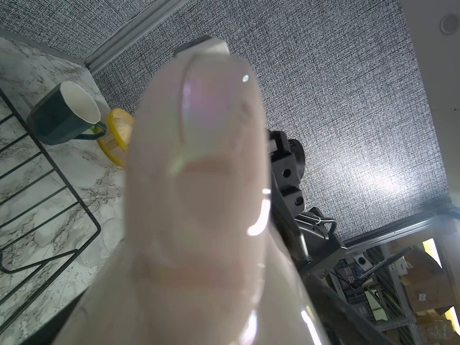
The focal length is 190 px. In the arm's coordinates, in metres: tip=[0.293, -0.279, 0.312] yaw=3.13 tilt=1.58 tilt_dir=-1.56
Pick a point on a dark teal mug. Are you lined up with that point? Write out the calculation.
Dark teal mug: at (66, 113)
Spot straight below the gripper: left of the picture
Offset right in the picture ~ -0.149 m (measured parallel to the ground, though from here the point appears right of the landing spot)
Offset up in the picture ~ 0.282 m
Picture right, in the arm's axes = (cos(yaw), sin(yaw)) = (cos(3.13), sin(3.13)) = (-1.000, 0.012)
Picture up, in the arm's axes = (-sin(yaw), cos(yaw)) = (-0.012, -1.000)
Move = offset right * picture right + offset up * picture up = -0.149 * (-1.000, 0.012) + 0.282 * (-0.012, -1.000) = (0.146, -0.284) m
New position = tip + move = (0.293, -0.279) + (0.146, -0.284) = (0.439, -0.563) m
Distance to move = sqrt(0.146**2 + (-0.284)**2) = 0.319 m
Lined up (within 0.02 m)? 0.319 >= 0.02, so no
